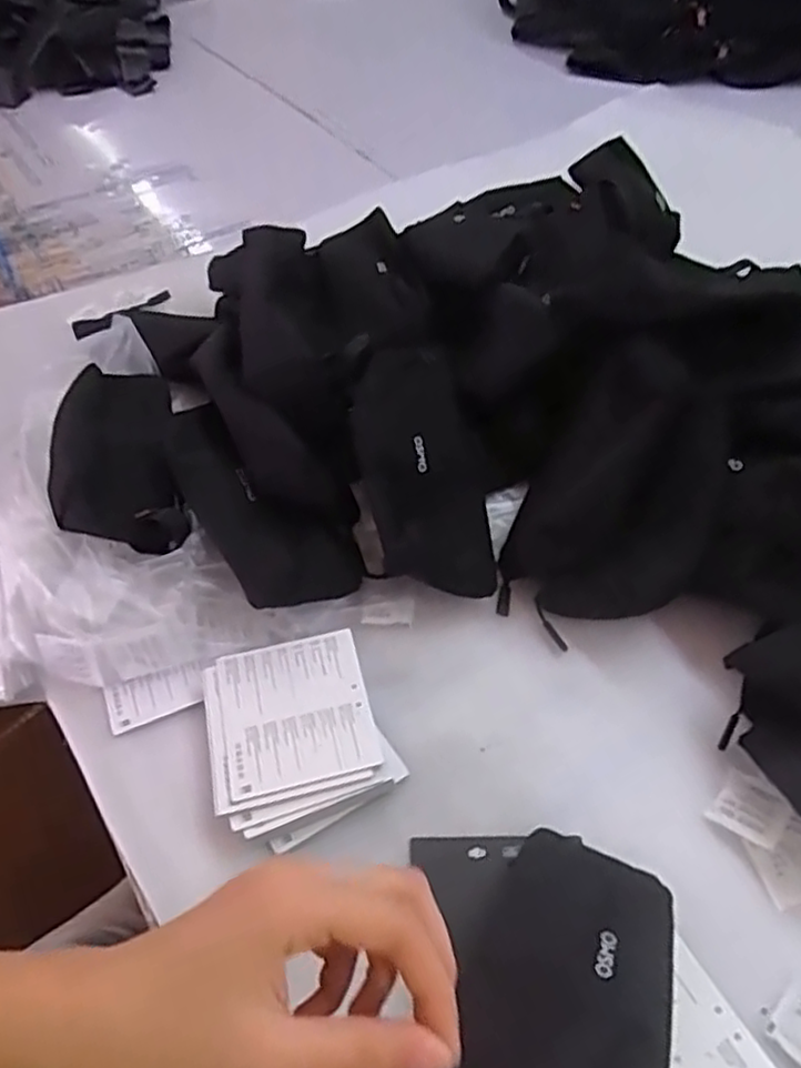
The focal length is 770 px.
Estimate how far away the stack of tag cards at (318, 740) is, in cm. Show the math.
Edge pixels: (224, 656), (300, 845)
Real size: about 12.6 cm
Size in pixels = sqrt((300 - 224)^2 + (845 - 656)^2) = 204 px
Distance = focal length * real size / size in pixels = 770 * 12.6 / 204 = 47.6 cm
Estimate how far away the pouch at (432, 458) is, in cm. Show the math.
Edge pixels: (397, 349), (446, 593)
Real size: about 17.7 cm
Size in pixels = sqrt((446 - 397)^2 + (593 - 349)^2) = 249 px
Distance = focal length * real size / size in pixels = 770 * 17.7 / 249 = 54.7 cm
